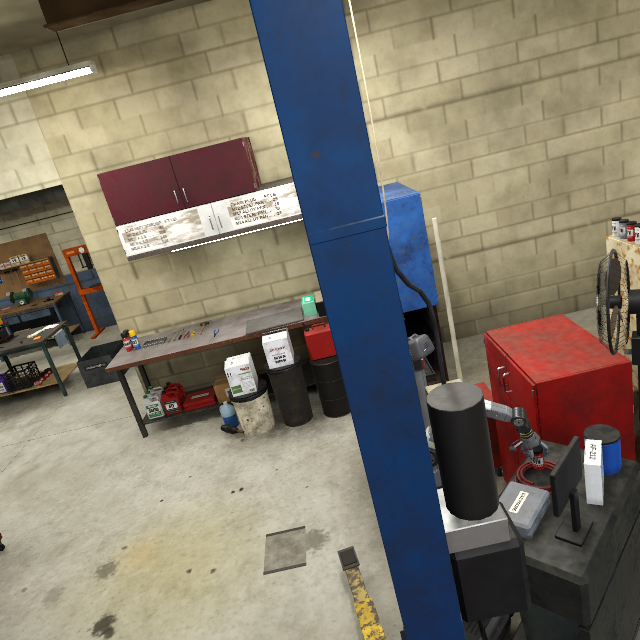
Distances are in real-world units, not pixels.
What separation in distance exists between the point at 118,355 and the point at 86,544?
1964 mm

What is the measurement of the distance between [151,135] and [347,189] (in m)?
4.729

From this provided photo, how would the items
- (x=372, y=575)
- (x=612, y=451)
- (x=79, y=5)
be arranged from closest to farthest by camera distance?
(x=612, y=451)
(x=372, y=575)
(x=79, y=5)

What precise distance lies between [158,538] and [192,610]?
2.893 feet

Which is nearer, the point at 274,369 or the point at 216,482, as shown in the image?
the point at 216,482

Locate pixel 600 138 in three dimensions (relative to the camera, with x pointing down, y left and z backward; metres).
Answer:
(-1.909, -2.951, -5.541)

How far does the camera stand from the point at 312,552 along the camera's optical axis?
11.949 feet

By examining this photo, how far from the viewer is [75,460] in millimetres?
5674

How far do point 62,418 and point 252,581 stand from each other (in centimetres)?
438.9

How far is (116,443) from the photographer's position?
19.083 feet

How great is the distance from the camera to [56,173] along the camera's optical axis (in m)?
5.410

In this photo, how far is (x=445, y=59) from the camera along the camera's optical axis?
5.219 m

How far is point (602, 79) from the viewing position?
5.348m

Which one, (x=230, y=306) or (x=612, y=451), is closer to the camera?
(x=612, y=451)

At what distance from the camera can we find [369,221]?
125.7 cm

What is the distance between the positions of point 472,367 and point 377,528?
2.383 meters

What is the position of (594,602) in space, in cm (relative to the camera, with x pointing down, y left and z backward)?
(104.3, -101.4, -194.5)

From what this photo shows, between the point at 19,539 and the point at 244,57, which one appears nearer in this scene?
the point at 19,539

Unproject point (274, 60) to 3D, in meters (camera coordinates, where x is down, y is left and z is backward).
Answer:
(-0.559, 0.098, -1.134)

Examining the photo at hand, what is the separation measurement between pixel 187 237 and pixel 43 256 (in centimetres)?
646.7

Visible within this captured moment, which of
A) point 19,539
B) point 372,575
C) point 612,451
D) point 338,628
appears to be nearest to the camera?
point 612,451

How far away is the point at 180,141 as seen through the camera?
17.590ft

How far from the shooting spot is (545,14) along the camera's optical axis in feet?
16.818
